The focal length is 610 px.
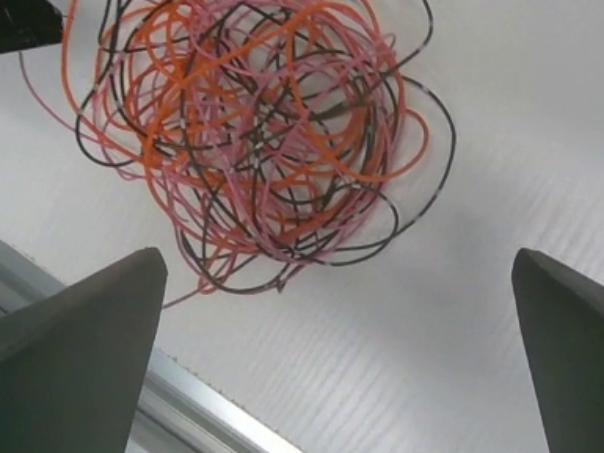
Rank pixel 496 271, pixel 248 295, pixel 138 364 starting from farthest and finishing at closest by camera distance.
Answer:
pixel 248 295, pixel 496 271, pixel 138 364

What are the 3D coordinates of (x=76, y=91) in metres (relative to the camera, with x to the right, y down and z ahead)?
(-0.103, -0.062, 0.285)

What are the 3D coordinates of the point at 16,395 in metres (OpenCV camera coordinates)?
(-0.040, 0.024, 0.089)

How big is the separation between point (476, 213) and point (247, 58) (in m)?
0.117

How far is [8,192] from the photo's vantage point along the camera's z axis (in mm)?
293

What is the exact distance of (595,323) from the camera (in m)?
0.102

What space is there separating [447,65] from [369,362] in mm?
128

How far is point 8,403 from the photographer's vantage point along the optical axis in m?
0.087

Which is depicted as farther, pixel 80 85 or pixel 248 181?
pixel 80 85

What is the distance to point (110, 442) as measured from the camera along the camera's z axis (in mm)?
124

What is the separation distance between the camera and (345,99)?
25.5 cm

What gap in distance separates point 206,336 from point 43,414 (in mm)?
177

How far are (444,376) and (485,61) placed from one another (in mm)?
131

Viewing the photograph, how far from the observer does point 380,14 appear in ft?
0.834

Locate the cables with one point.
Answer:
[251,130]

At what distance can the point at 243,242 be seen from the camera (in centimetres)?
25.4

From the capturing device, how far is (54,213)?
0.288 m

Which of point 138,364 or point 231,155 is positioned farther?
point 231,155
